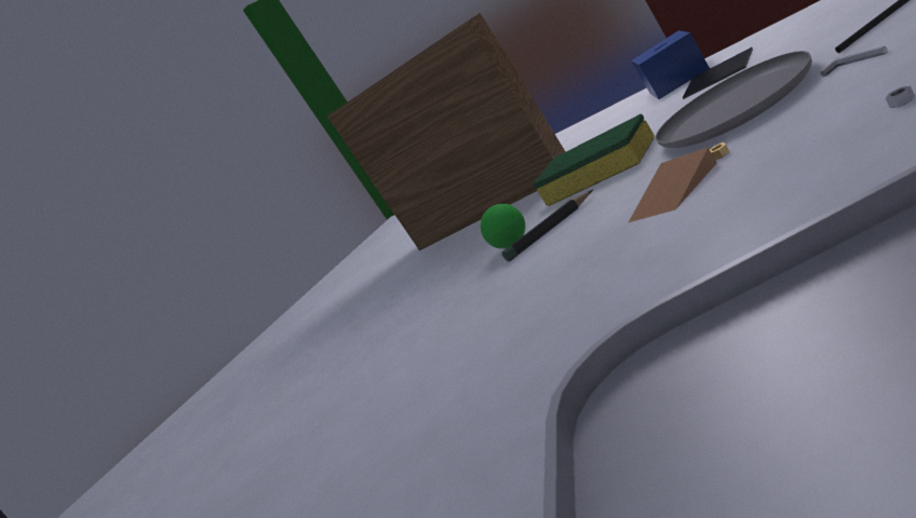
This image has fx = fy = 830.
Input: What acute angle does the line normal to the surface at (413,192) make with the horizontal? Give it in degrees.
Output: roughly 0°
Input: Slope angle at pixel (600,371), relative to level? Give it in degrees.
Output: roughly 90°
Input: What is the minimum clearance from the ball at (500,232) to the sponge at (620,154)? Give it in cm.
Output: roughly 5 cm
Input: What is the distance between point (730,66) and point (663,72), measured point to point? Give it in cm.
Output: roughly 8 cm
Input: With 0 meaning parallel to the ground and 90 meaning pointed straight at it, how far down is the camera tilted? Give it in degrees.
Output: roughly 13°
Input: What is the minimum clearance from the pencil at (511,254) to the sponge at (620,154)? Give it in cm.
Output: roughly 3 cm
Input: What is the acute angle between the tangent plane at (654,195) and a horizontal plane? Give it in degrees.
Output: roughly 12°
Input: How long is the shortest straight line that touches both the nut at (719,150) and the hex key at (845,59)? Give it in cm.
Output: roughly 10 cm
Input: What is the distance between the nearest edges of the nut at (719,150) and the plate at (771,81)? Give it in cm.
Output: roughly 3 cm
